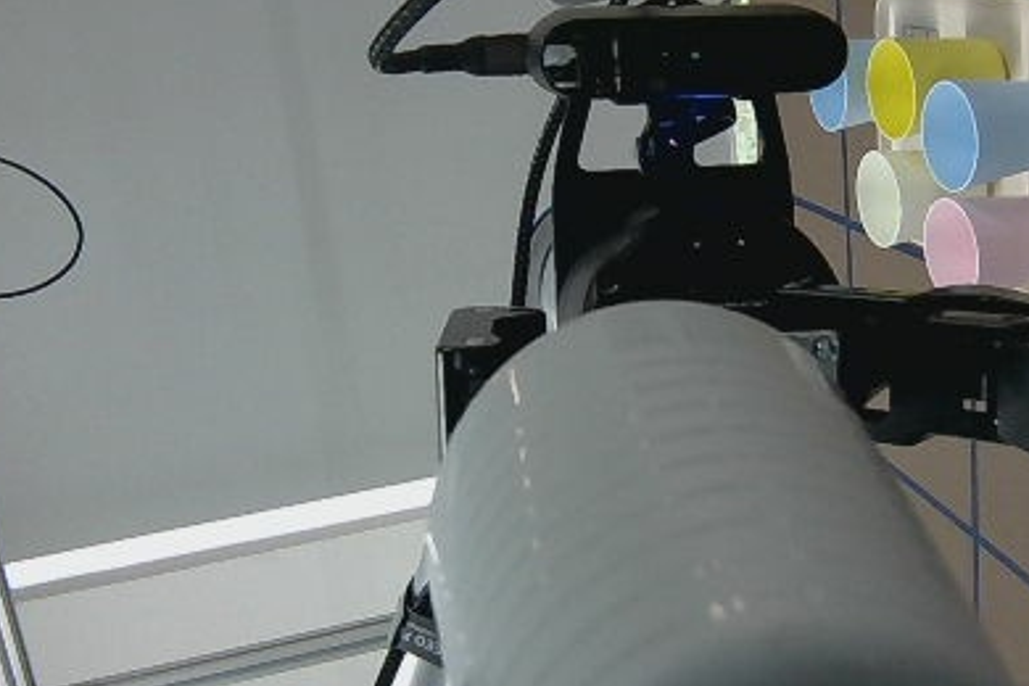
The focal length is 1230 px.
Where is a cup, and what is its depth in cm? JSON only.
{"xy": [988, 133], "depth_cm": 82.1}
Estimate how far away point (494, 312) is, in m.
0.277
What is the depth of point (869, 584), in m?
0.123
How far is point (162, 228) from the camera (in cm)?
223.4
